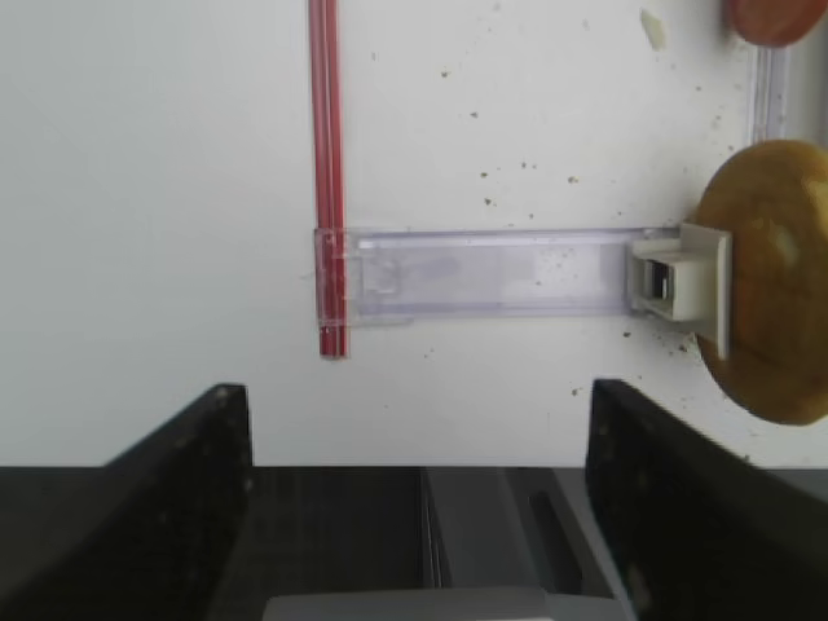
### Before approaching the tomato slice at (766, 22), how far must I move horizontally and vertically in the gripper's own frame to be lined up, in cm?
Right 11.2 cm / up 7.3 cm.

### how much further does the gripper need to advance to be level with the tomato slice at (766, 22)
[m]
Approx. 0.115 m.

